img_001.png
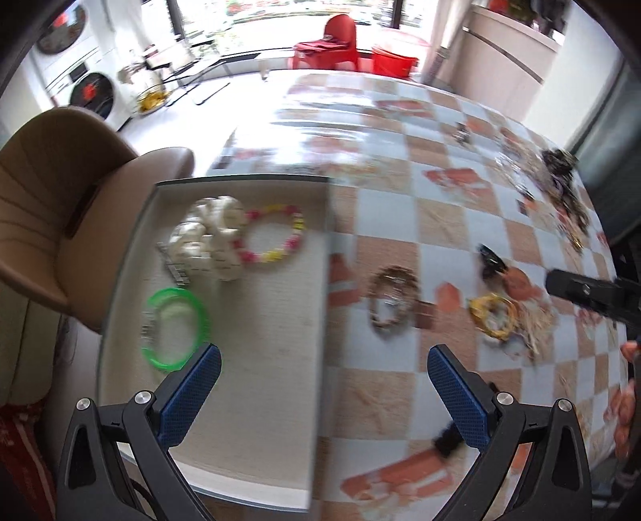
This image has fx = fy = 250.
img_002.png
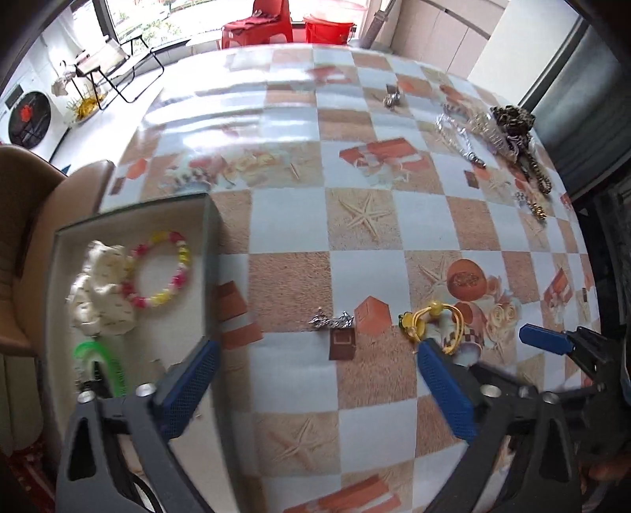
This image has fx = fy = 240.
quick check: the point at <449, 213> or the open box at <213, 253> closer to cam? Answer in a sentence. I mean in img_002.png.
Pretty sure it's the open box at <213, 253>.
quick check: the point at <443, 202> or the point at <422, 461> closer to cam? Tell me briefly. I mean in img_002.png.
The point at <422, 461>.
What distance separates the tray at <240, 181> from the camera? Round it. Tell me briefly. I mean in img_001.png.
Close to 0.24 m.
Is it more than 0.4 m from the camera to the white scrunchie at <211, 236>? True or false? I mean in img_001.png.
false
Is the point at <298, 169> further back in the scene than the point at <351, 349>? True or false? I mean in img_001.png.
true
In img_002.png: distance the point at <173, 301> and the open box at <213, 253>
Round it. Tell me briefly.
0.05 m or so.
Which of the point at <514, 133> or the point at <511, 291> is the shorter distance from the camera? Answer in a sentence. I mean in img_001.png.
The closer one is the point at <511, 291>.
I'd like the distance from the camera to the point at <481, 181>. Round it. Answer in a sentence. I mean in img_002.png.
It's 0.25 m away.
